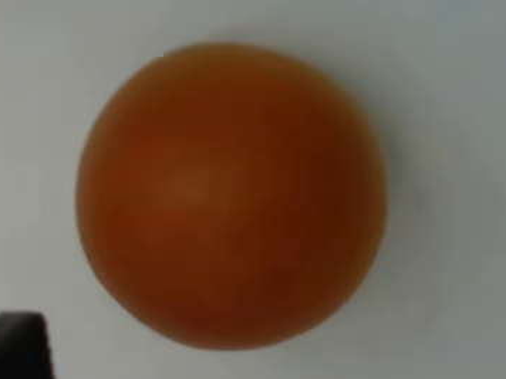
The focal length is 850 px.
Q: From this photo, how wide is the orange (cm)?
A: 6 centimeters
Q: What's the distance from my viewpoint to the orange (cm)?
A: 15 centimeters
